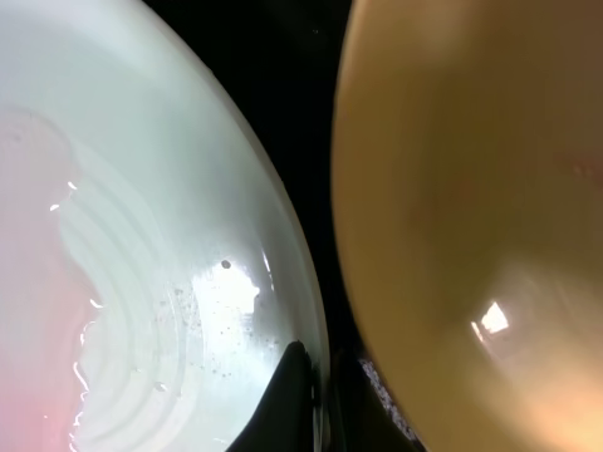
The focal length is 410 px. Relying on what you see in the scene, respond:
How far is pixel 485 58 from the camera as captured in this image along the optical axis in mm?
74

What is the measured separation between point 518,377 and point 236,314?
6.4 cm

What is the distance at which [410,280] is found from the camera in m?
0.084

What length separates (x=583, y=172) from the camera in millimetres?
76

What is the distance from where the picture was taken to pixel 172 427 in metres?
0.111

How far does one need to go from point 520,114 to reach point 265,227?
0.183ft

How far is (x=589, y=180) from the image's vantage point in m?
0.076

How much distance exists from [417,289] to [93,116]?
8.1 centimetres

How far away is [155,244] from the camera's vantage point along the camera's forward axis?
0.097 m

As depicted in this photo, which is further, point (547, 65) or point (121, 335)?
point (121, 335)

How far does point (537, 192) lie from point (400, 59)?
0.037 m

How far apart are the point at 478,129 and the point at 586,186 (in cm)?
2.3

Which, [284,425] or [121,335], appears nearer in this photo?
[284,425]

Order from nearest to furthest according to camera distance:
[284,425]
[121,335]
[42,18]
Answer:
[284,425] < [42,18] < [121,335]

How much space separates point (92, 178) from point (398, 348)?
79mm

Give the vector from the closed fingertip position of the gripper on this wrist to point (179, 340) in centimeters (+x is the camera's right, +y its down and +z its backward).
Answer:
(-3.2, -0.5, -0.8)

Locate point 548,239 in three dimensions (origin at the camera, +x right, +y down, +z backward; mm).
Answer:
(50, 3, -81)

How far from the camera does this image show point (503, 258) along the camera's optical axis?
0.083 m

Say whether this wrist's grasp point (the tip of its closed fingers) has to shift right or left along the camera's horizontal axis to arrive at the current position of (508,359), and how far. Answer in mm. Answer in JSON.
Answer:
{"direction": "right", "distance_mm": 43}

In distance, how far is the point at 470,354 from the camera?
86mm

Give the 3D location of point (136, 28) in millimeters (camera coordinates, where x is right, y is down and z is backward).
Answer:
(-34, -41, -84)

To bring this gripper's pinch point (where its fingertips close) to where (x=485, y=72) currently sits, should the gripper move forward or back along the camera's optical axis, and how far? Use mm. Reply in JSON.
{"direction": "back", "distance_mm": 20}

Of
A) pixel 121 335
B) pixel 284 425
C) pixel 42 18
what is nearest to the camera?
pixel 284 425

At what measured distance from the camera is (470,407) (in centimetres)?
8.6

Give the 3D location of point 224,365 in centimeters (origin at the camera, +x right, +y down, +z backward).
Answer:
(-1.9, 3.5, -10.2)

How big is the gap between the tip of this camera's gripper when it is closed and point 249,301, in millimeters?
21
